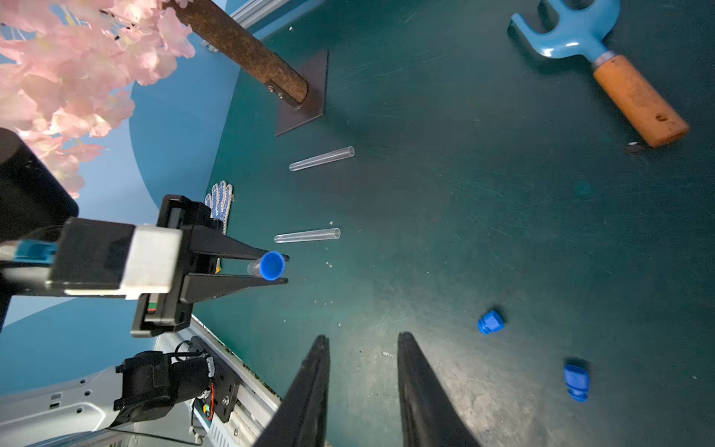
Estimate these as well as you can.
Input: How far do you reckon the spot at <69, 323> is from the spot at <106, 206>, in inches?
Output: 10.2in
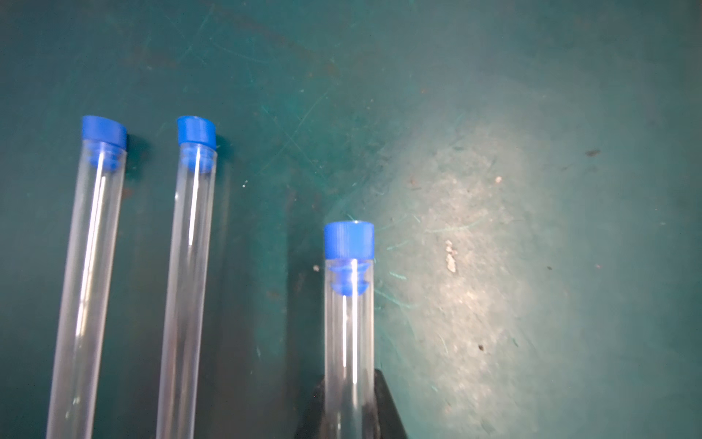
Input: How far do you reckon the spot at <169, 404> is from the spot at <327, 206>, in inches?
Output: 3.9in
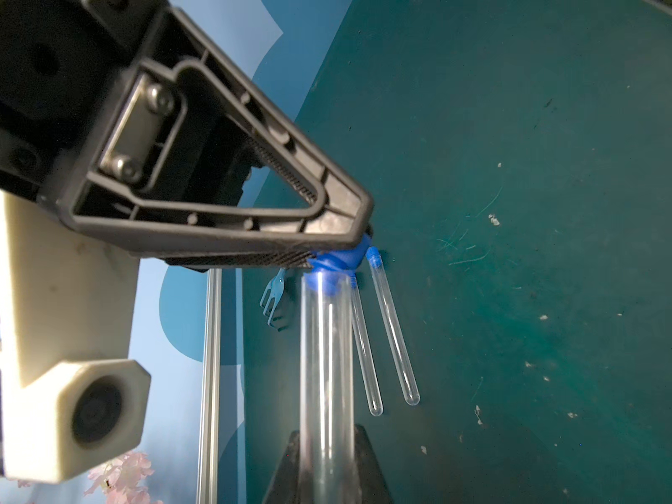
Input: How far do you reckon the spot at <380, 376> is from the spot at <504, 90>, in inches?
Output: 10.4in
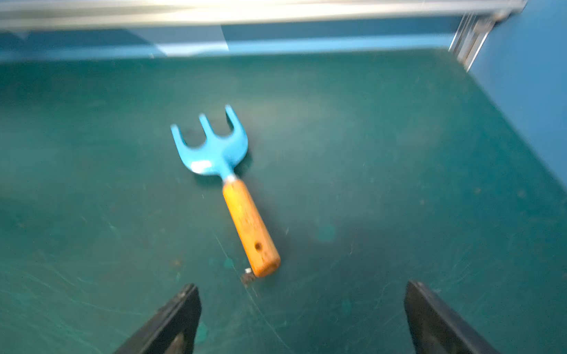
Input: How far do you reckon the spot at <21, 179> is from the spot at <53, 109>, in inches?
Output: 4.8in
